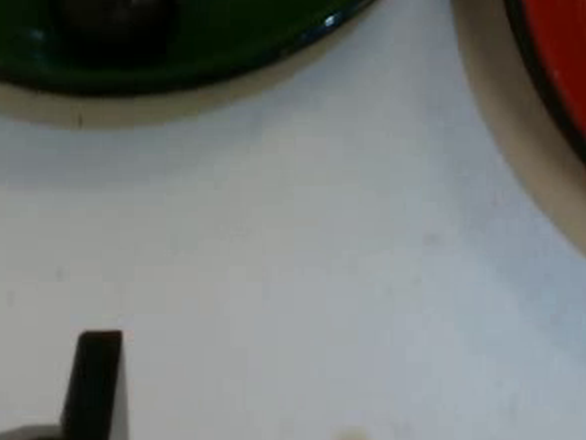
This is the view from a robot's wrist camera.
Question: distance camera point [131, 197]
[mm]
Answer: 365 millimeters.

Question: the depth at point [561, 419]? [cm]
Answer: 35.6 centimeters.

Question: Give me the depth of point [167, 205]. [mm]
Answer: 365 millimeters.

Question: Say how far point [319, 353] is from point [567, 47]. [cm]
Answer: 11.2 centimeters.

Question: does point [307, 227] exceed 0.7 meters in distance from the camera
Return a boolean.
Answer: False

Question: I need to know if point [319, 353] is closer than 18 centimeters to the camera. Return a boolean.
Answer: False

